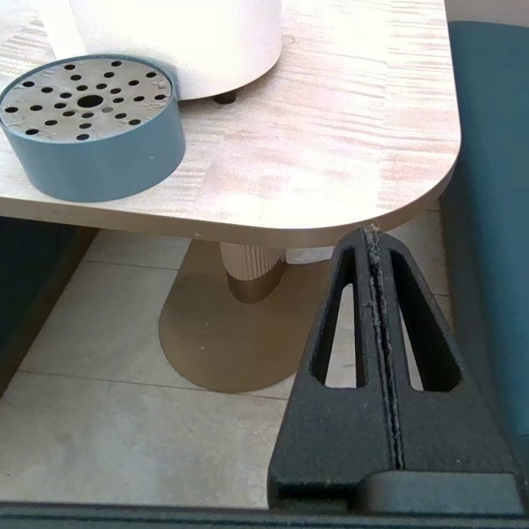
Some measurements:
how wide would u say the round perforated drip tray at (x=86, y=109) is
Answer in millimetres. Roughly is fine.
Answer:
107
